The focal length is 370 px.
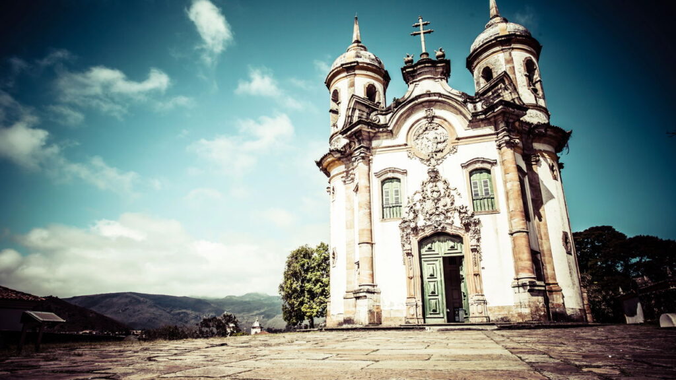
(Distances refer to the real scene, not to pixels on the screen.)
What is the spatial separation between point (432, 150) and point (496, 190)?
347cm

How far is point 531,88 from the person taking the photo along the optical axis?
70.8ft

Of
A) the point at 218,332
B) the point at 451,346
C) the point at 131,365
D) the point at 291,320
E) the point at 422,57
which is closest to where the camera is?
the point at 131,365

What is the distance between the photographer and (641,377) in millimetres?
2227

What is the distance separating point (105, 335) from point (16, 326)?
7.70 meters

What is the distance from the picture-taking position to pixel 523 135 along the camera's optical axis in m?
18.7

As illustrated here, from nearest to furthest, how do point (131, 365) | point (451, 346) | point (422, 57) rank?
point (131, 365) → point (451, 346) → point (422, 57)

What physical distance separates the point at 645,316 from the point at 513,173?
36.1ft

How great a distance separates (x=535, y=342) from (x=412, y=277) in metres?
10.8

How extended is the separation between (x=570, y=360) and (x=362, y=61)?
75.4ft

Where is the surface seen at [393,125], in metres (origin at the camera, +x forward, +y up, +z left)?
(18.73, 3.32, -2.85)

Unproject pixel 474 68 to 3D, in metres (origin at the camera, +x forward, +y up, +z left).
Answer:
(23.78, 7.85, -8.83)

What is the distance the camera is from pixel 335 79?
2448cm

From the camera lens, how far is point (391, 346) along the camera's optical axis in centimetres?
514

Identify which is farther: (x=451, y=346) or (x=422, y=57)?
(x=422, y=57)

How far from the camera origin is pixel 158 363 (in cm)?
367

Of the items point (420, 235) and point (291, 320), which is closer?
point (420, 235)

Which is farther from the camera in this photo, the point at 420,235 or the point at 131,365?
the point at 420,235

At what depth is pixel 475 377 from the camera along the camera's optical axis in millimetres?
2379

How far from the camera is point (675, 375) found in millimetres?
2332

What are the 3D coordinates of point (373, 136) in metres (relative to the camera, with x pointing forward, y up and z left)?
(19.02, 2.79, -1.83)

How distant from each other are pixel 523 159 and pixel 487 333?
38.8 ft

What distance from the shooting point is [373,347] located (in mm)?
4973
